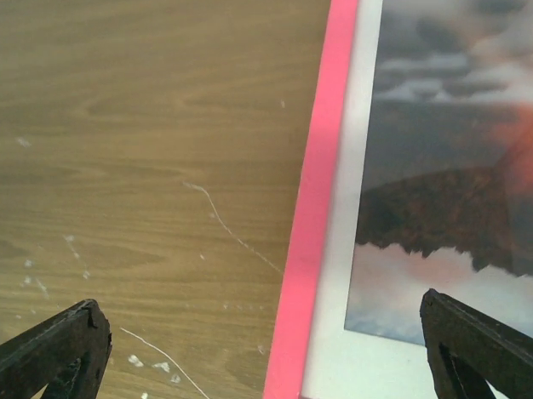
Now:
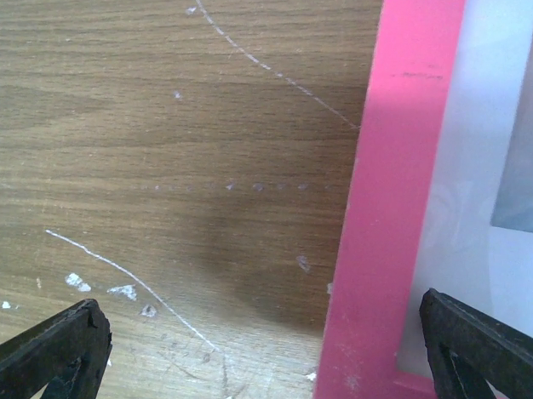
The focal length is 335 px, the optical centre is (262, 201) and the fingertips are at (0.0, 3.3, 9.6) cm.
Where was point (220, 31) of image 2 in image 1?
[225, 227]
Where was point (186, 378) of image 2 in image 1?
out of view
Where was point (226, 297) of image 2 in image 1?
[220, 370]
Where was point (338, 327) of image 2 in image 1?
[273, 380]
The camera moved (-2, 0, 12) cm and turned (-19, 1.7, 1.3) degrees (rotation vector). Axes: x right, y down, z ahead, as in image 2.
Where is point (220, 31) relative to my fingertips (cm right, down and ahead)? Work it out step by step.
In image 1: (225, 227)
Lens distortion: small
Without the rotation = (225, 227) rotated by (19, -1.7, -1.3) degrees = (213, 115)
Disparity in y = 115 - 31 = 84 px
Pixels from centre = 115 - 201 = -86 px
Depth = (focal length * move down - pixels from centre * move ahead) / disparity = (335 * 0 - (-86) * 12) / 84 = (0 - (-1032)) / 84 = 1032 / 84 = 12.3 cm
Right of the camera = (x - centre x) * depth / focal length = (220 - 262) * 12.3 / 335 = -1.5 cm
Down from the camera = (y - centre y) * depth / focal length = (31 - 201) * 12.3 / 335 = -6.2 cm
From the fingertips = (right, down, depth) - fingertips = (-1.5, -6.2, 12.3) - (0.0, 3.3, 9.6) = (-1.5, -9.5, 2.7) cm
Between the fingers? no
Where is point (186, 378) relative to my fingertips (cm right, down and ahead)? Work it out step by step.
In image 1: out of view, so can't triangulate
Depth ~ 12.4 cm
Right of the camera = (x - centre x) * depth / focal length = (186 - 262) * 12.4 / 335 = -2.8 cm
Down from the camera = (y - centre y) * depth / focal length = (378 - 201) * 12.4 / 335 = 6.6 cm
From the fingertips = (right, down, depth) - fingertips = (-2.8, 6.6, 12.4) - (0.0, 3.3, 9.6) = (-2.8, 3.3, 2.8) cm
Between the fingers? no
